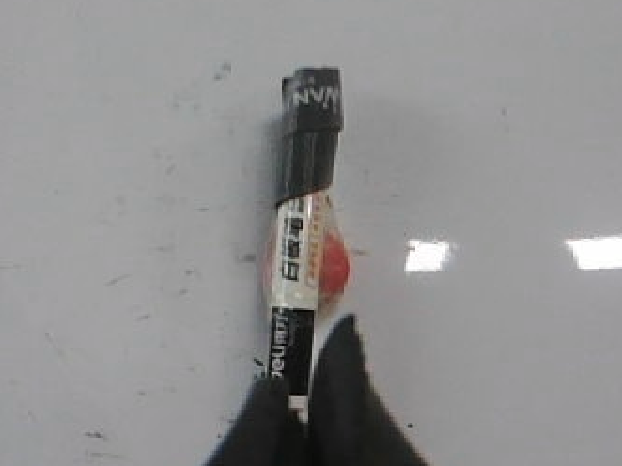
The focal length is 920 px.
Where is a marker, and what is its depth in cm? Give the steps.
Position in the image: (311, 93)
Edges: (274, 238), (321, 241)
Size in pixels = √((321 − 274)² + (241 − 238)²) = 47 px
Real size ≈ 1.6 cm
Distance = focal length × real size / size in pixels = 920 × 1.6 / 47 = 31.3 cm
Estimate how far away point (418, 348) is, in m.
0.324
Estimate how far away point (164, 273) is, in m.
0.328
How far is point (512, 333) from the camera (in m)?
0.324
